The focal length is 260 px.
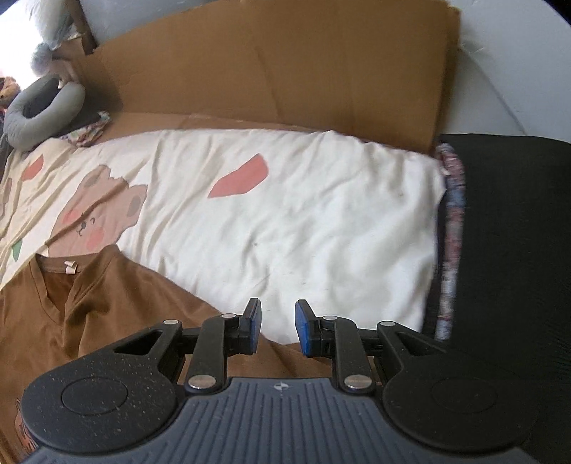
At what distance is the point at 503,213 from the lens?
0.124 metres

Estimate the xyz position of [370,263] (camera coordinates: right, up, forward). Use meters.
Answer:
(0.080, -0.021, 0.234)

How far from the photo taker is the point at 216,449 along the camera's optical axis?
0.117 feet

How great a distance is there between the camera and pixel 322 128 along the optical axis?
371 mm

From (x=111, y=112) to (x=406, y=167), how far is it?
778mm

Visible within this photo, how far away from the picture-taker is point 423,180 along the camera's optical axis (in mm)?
272

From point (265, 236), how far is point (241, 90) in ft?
0.856

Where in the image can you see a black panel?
(514, 232)

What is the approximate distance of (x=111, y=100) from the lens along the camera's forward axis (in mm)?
554

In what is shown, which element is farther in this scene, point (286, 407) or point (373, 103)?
point (373, 103)

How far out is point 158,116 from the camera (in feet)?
1.685

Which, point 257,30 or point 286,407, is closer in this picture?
point 286,407

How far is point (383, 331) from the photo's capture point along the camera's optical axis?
0.083 m

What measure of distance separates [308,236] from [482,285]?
172mm

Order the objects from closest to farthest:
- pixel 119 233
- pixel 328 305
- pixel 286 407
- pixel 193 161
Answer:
pixel 286 407 < pixel 328 305 < pixel 119 233 < pixel 193 161

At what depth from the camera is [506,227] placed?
4.75 inches

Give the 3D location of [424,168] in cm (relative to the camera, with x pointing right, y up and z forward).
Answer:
(17.3, 8.8, 28.3)

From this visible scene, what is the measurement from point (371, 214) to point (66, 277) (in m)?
0.398
